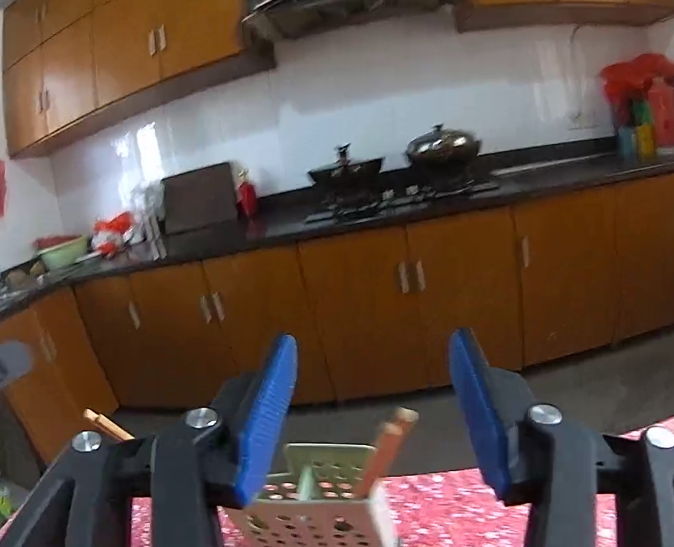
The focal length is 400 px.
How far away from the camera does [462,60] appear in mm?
1624

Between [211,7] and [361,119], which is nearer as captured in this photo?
[211,7]

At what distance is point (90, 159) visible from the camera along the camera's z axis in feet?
6.669

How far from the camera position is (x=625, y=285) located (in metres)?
1.287

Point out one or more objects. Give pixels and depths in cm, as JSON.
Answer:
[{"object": "stove", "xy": [401, 198], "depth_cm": 143.9}]

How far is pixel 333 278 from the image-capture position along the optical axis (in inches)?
55.65

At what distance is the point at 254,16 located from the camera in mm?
1299

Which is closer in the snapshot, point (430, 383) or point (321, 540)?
point (321, 540)

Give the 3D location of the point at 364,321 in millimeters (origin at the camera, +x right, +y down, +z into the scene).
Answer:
(98, 173, 1454)

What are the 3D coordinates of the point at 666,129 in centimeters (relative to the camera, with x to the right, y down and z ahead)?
(142.2, -59.7, 123.1)

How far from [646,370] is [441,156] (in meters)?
1.192

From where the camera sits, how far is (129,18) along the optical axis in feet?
4.563

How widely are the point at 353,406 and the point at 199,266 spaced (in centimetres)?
82.2

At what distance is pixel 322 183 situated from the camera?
153.1 cm

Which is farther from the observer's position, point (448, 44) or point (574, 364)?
point (448, 44)

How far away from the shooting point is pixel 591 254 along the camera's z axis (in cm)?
126.8

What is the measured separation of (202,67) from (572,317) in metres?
1.791

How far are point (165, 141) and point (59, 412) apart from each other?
1.444 metres
